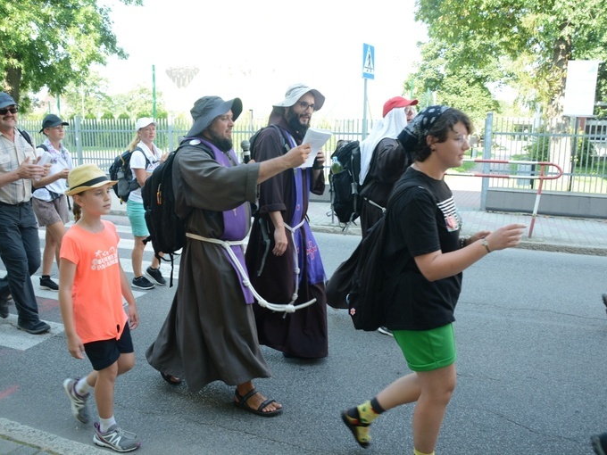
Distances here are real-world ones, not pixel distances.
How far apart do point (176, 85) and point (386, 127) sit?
66.4 meters

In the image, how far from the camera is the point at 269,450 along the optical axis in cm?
315

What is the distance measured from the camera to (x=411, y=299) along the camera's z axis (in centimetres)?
254

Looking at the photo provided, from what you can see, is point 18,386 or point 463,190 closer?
point 18,386

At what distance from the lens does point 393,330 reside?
265 centimetres

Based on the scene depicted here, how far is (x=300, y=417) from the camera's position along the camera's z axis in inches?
139

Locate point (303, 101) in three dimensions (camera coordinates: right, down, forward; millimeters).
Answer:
(3, -892, 4160)

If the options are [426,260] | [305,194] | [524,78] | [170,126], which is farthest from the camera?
[524,78]

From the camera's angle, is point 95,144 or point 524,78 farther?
point 524,78

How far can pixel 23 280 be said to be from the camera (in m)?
4.84

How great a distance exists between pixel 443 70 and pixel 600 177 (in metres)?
45.0

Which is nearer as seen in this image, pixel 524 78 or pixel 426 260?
pixel 426 260

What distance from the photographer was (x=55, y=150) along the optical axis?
6224 millimetres

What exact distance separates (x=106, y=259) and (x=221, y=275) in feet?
2.22

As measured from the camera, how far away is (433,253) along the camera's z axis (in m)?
2.38

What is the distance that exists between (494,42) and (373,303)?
20.1 meters

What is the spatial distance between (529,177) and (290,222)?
6.85 metres

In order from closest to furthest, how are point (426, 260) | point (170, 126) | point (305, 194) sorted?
point (426, 260), point (305, 194), point (170, 126)

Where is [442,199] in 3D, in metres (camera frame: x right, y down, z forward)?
(0.59, -0.12, 2.53)

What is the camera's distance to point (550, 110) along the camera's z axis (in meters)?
20.4

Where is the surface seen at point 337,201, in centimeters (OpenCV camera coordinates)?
(30, -23, 520)

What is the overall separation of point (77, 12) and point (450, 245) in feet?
64.2

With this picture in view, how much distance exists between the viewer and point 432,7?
19.6m
